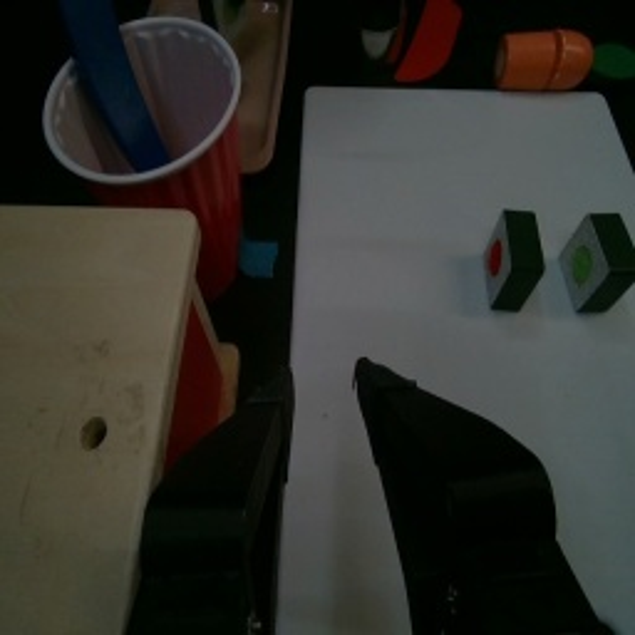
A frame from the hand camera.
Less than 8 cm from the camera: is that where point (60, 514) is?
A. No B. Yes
A

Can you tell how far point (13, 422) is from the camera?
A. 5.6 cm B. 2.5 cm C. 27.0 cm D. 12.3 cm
D

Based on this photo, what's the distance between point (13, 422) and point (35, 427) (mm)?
8 mm

